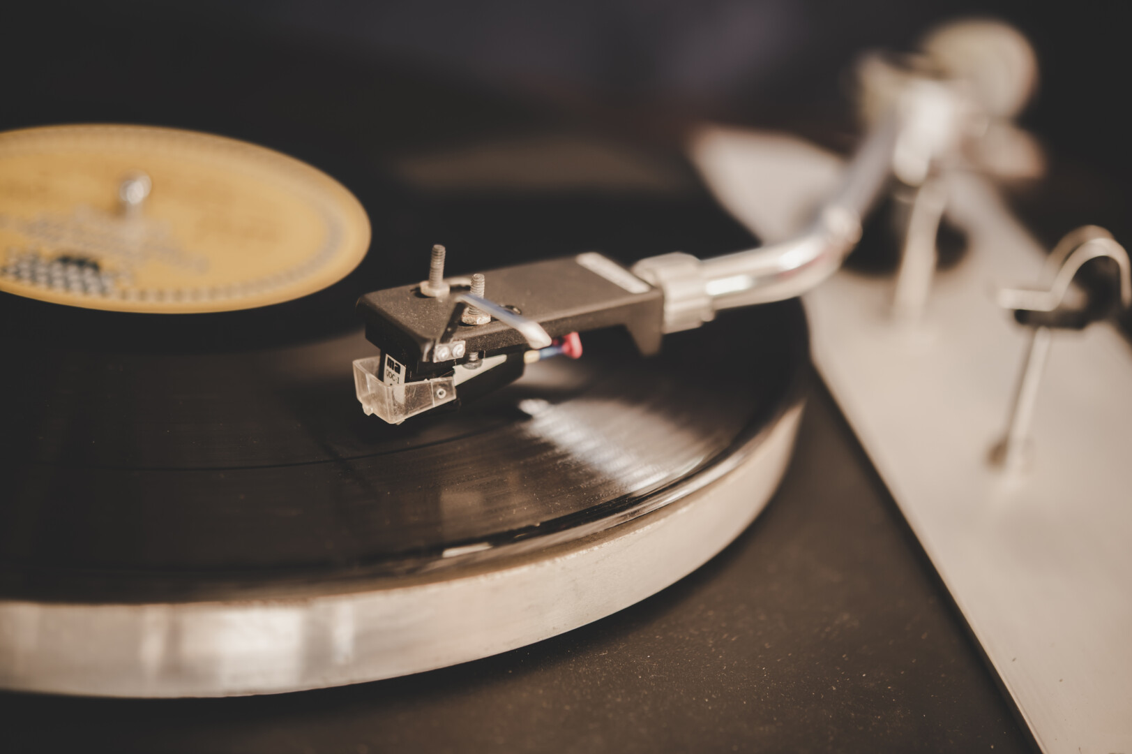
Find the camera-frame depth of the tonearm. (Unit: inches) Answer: 13.5
